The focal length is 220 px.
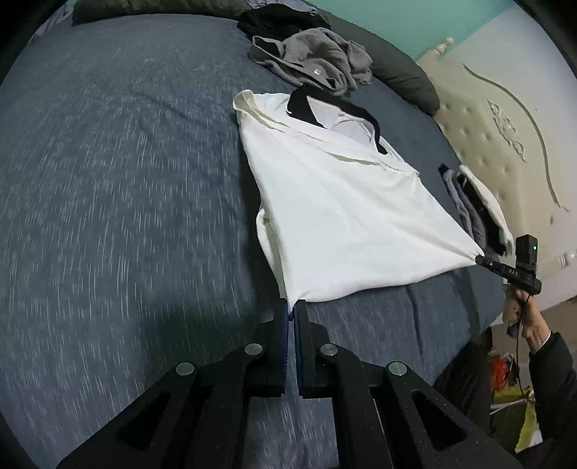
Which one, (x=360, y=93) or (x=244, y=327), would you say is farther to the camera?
(x=360, y=93)

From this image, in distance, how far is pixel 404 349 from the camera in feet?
0.91

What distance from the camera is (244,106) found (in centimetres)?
25.2

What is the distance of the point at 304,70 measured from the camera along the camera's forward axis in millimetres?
375

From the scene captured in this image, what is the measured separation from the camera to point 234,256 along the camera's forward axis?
0.21 meters

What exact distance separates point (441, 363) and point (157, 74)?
72.5 cm

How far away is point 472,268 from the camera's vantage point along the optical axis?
0.53 metres

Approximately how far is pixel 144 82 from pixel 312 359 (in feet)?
1.31

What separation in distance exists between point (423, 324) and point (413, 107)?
3.633 ft

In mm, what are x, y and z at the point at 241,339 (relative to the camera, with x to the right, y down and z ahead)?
(-45, 87, 187)

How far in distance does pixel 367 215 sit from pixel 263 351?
209mm

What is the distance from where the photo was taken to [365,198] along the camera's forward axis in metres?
0.25

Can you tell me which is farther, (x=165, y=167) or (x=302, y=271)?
(x=165, y=167)

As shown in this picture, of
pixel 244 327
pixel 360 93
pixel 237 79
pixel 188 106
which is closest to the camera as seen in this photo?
pixel 244 327

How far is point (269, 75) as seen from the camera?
1.206 feet

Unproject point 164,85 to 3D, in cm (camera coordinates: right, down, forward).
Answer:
(-19.1, -24.2, 23.3)

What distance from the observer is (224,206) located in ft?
0.75
